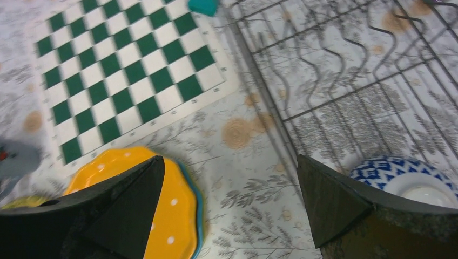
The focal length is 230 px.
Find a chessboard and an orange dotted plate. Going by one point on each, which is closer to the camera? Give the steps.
Chessboard: at (132, 65), depth ≈ 39.4 cm
Orange dotted plate: at (172, 241), depth ≈ 27.8 cm
Compare the depths: 27.8 < 39.4
Closer to the camera: orange dotted plate
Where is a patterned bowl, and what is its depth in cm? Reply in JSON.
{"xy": [398, 175], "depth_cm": 22.9}
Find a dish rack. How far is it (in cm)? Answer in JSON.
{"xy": [350, 64], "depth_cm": 32.8}
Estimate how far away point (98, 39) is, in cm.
41.9
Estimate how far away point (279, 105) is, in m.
0.34
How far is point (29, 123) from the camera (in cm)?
40.9
